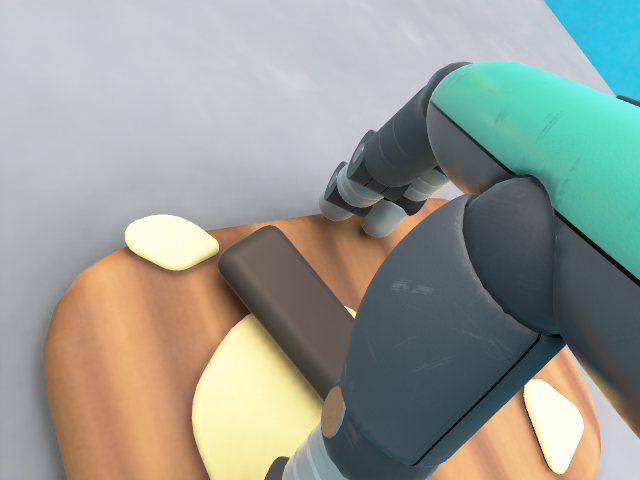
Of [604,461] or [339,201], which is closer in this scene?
[339,201]

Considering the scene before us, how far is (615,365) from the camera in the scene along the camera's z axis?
0.075m

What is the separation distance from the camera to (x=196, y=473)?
17.9 centimetres

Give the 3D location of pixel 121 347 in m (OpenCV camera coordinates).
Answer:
(-0.070, 0.038, 0.186)

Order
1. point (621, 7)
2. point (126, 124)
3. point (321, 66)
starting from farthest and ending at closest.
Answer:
point (621, 7) → point (321, 66) → point (126, 124)

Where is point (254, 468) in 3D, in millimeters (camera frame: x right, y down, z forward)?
(-23, 80, 185)

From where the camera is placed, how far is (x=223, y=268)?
8.17 inches

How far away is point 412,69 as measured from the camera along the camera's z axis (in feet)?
1.361

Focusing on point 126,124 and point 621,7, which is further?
point 621,7

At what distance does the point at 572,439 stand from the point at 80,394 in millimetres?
234

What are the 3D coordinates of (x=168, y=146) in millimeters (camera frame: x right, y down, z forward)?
(-76, -47, 263)

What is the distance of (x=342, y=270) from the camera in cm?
25.4

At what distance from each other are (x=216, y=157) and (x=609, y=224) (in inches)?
8.78

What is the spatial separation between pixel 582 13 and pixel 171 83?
7.296 ft

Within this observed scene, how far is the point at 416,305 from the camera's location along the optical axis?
3.95 inches

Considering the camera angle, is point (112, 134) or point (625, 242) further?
point (112, 134)

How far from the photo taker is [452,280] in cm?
9.6

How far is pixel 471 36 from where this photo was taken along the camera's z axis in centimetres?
49.7

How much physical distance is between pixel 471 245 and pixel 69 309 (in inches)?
5.85

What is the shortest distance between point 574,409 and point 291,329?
0.174 meters

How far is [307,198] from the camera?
29.2cm

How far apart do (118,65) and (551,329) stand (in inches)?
9.96

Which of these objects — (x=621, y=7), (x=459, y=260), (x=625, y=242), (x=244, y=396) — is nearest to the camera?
(x=625, y=242)
